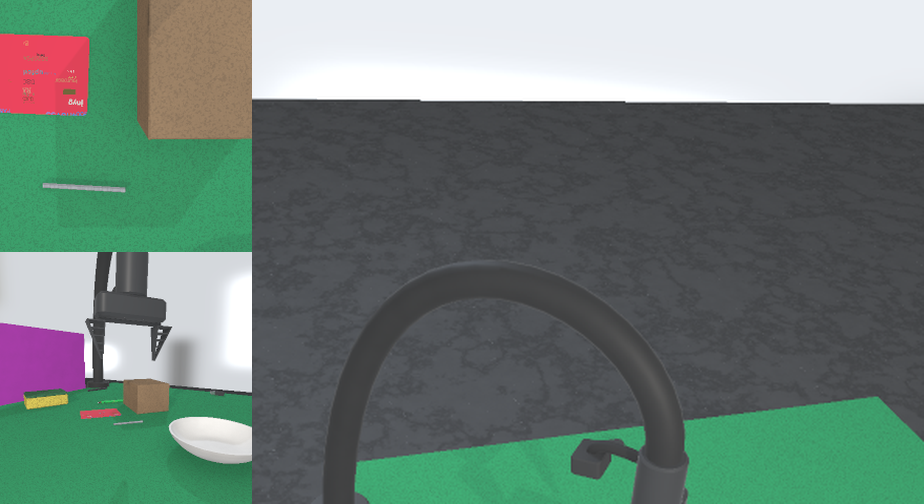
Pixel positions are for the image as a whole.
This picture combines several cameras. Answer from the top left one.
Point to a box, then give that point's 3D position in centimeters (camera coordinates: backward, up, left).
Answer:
(226, 37), at (-17.9, 4.4, -4.9)

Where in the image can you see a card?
(25,73)

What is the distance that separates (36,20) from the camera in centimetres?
23.4

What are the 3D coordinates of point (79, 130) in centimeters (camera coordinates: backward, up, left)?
(-24.8, -0.3, 3.2)

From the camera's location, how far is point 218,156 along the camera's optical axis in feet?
0.844

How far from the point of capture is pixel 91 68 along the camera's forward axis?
9.51 inches

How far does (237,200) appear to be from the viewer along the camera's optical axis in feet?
0.864

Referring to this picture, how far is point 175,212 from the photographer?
26.2 centimetres

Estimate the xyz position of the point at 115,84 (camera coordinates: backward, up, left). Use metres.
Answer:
(-0.244, 0.028, 0.008)

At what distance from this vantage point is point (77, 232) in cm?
26.0

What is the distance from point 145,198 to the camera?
259 mm

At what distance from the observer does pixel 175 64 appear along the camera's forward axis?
0.180m
